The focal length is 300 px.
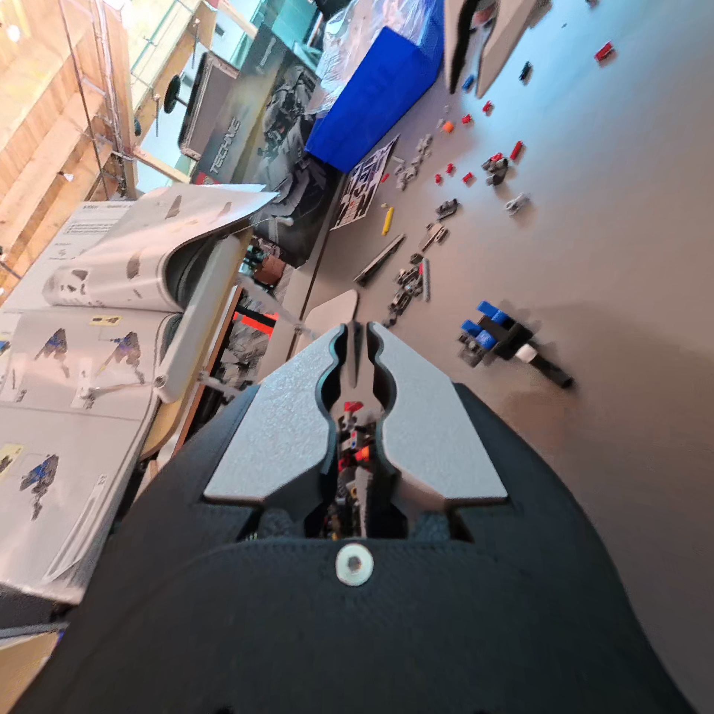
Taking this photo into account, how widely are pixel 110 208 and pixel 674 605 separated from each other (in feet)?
2.213

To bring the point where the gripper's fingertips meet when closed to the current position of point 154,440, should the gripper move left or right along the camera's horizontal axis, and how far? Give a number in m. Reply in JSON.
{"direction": "left", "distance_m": 0.193}

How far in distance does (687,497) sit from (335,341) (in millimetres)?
151

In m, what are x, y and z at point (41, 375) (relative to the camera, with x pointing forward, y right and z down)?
(0.319, -0.336, 0.019)

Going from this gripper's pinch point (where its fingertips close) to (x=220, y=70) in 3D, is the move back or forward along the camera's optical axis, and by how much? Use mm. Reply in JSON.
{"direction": "forward", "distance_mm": 631}

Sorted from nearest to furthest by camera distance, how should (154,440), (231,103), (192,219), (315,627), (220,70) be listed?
(315,627) → (154,440) → (192,219) → (231,103) → (220,70)

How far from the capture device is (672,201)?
157mm

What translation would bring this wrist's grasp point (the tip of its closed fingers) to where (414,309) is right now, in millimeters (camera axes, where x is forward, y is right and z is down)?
(150, 58, -32)

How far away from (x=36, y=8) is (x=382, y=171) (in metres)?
5.874

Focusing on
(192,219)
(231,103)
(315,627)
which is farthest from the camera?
(231,103)

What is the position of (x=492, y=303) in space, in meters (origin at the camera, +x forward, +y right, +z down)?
(0.227, 0.103, -0.040)

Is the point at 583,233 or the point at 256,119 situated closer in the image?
the point at 583,233

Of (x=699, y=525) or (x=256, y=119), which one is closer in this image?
(x=699, y=525)

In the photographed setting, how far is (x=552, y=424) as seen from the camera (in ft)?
0.545

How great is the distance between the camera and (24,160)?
413.2 centimetres

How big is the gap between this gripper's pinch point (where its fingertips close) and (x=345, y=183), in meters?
0.639

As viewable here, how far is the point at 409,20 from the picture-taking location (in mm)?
465

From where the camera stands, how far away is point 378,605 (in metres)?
0.045

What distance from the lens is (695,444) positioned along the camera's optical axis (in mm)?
121

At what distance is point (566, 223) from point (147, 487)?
25.9 cm

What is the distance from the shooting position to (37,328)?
33.0cm

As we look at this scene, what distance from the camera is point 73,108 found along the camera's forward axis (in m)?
4.469

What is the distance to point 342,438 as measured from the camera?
28.0 cm

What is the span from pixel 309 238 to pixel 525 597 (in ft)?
2.378

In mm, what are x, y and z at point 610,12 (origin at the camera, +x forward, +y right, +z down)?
(233, 198, -268)

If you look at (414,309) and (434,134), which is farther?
(434,134)

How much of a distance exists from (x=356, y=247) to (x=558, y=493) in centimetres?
46.8
